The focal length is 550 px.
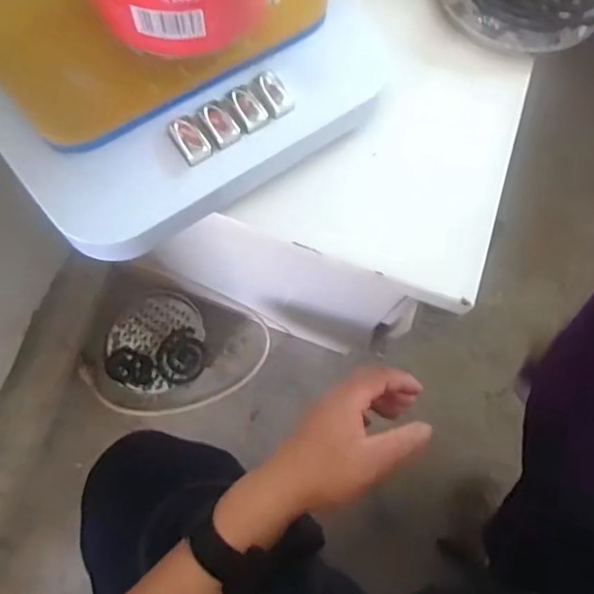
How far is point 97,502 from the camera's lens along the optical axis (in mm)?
564

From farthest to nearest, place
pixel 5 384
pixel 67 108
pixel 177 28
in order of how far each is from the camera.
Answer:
1. pixel 5 384
2. pixel 67 108
3. pixel 177 28

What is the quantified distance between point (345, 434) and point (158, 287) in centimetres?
49.2

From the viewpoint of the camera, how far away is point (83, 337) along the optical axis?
0.782 meters

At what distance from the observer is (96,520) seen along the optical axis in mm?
558

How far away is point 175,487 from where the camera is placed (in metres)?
0.540

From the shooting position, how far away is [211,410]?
801mm

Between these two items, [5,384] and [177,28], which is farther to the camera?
[5,384]

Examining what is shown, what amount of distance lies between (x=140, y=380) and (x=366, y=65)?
1.834ft

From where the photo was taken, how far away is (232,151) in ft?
1.128

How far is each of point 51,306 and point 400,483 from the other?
21.32 inches

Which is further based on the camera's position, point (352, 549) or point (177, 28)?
point (352, 549)

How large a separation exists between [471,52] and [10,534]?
0.757 meters

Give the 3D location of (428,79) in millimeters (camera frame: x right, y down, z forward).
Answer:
(96, -160, 385)

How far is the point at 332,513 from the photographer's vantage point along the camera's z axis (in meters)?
0.803

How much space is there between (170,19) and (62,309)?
1.861ft

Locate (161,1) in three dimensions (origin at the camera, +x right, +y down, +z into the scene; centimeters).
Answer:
(-6.9, -15.1, 26.8)

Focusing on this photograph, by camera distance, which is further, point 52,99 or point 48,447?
point 48,447

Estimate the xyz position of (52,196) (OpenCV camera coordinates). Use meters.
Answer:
(-0.144, -0.061, 0.326)

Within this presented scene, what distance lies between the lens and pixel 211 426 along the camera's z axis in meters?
0.792

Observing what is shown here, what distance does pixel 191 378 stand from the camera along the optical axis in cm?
78.7

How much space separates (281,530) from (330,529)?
44.8cm

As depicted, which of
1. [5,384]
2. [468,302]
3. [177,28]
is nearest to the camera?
[177,28]
